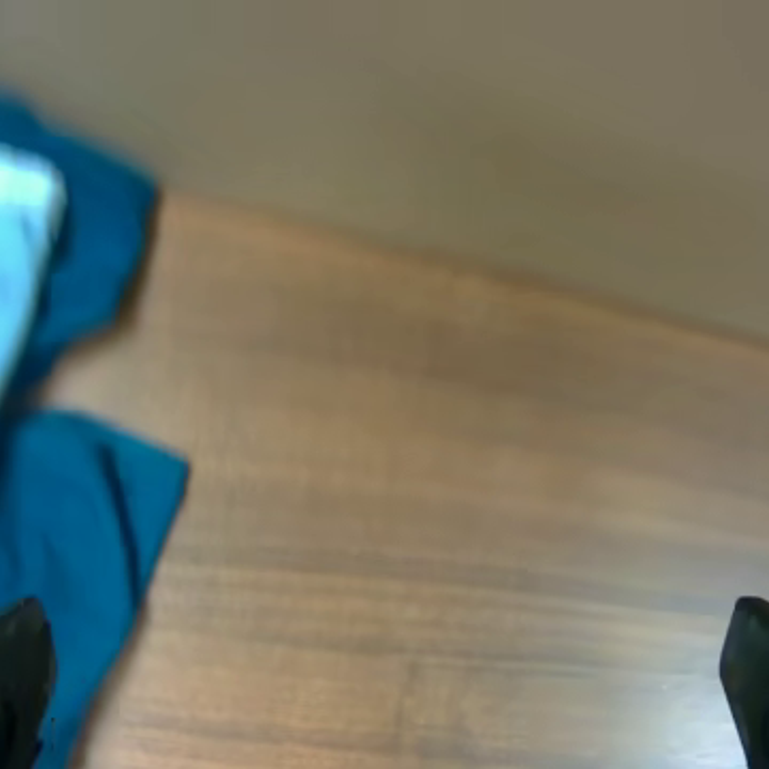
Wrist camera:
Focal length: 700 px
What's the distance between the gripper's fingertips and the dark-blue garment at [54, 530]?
It measures 342 mm.
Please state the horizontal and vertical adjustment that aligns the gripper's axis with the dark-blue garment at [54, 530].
You'd move 186 mm to the left and 166 mm down.
